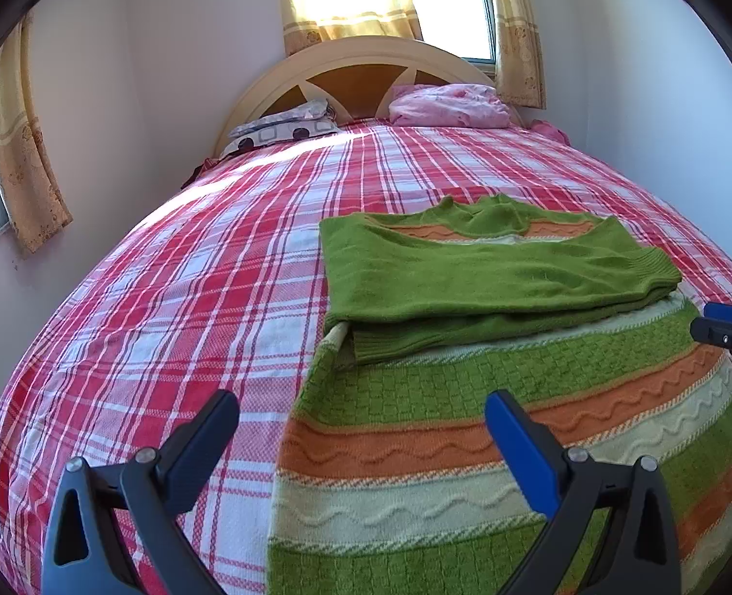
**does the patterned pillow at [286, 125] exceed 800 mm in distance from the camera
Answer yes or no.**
Yes.

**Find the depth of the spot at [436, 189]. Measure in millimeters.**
About 421 mm from the camera.

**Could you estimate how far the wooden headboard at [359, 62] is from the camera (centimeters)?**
About 115 cm.

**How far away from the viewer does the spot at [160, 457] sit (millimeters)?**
Depth: 58 mm.

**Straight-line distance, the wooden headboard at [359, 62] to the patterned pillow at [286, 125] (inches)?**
Around 21 in, point to point.

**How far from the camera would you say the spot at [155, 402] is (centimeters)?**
Maybe 18 cm.

